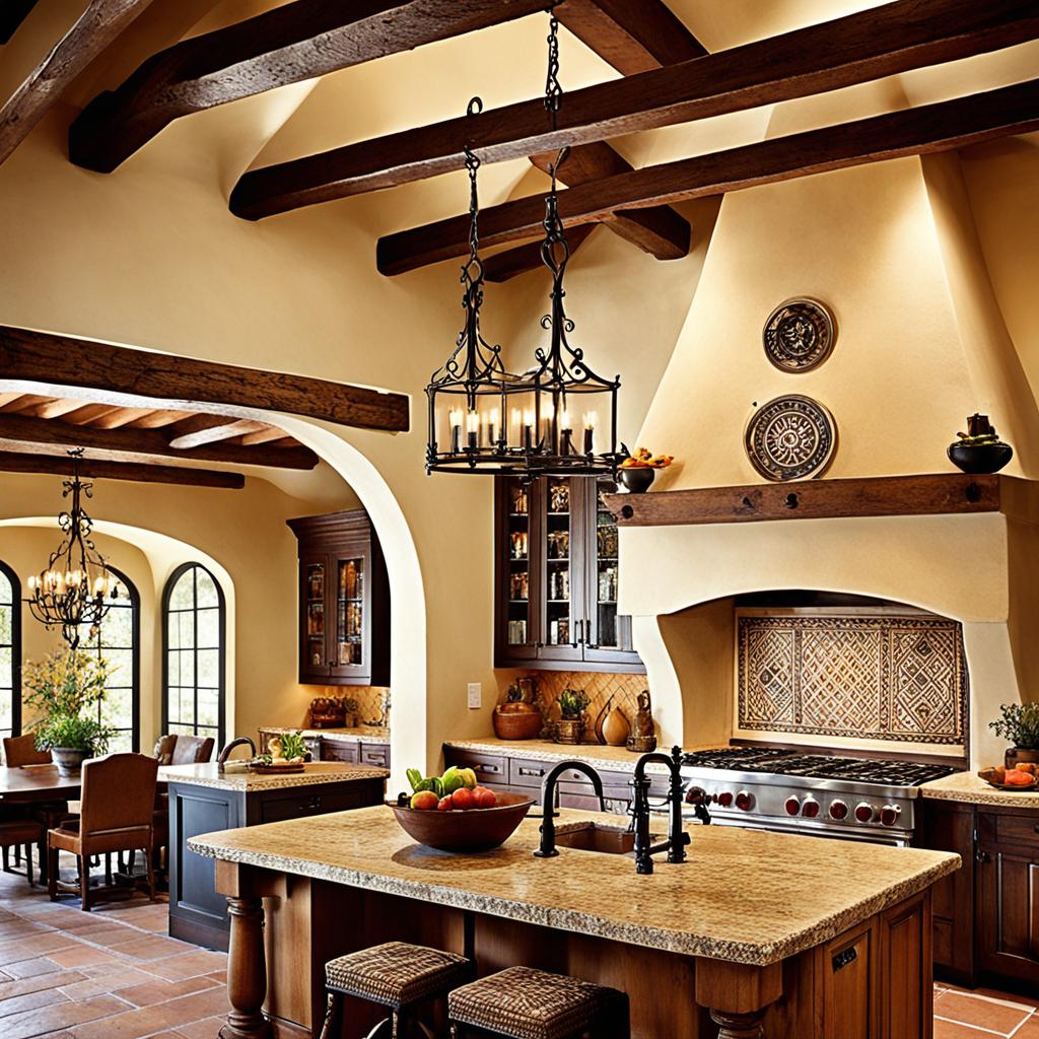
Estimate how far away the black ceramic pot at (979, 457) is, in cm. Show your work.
Endpoints: (947, 456), (1013, 454)
Physical span: about 30.1 cm
Span in the image = sqrt((1013 - 947)^2 + (456 - 454)^2) = 66 px
Focal length: about 1200 px
Depth = focal length * physical span / span in the image = 1200 * 30.1 / 66 = 547.3 cm
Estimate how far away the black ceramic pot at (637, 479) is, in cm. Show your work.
Endpoints: (618, 477), (655, 477)
Physical span: about 21.1 cm
Span in the image = 655 - 618 = 37 px
Depth = focal length * physical span / span in the image = 1200 * 21.1 / 37 = 684.3 cm
